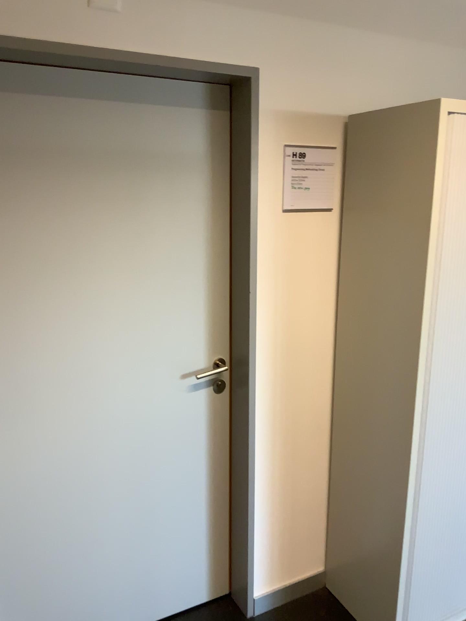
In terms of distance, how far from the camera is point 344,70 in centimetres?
178

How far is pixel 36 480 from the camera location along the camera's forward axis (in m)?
1.69

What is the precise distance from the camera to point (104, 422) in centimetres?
176

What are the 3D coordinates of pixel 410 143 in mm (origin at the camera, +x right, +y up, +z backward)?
(533, 481, -1545)

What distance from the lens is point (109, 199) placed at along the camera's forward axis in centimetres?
162

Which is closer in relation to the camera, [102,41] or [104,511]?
[102,41]

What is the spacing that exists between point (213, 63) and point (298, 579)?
78.2 inches

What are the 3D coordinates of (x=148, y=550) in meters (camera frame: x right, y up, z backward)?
(-0.32, -0.93, -1.94)

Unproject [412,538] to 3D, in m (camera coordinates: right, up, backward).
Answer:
(0.62, -0.81, -1.78)

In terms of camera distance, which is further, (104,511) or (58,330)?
(104,511)

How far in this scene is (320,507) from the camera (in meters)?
2.13

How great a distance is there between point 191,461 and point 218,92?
132 centimetres

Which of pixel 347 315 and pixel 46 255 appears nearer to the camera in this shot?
pixel 46 255

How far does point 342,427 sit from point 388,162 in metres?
0.98

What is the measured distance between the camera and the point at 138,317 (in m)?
1.74

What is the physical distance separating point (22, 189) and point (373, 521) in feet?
5.34

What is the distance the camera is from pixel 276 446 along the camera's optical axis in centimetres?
195

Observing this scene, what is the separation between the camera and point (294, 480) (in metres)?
2.03

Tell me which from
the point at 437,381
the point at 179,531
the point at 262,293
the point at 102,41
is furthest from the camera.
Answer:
the point at 179,531

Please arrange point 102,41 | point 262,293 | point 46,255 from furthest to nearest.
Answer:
point 262,293 → point 46,255 → point 102,41

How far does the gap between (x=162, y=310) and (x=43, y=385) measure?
0.45 m

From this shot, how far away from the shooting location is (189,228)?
5.82 ft

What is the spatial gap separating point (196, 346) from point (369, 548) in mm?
982
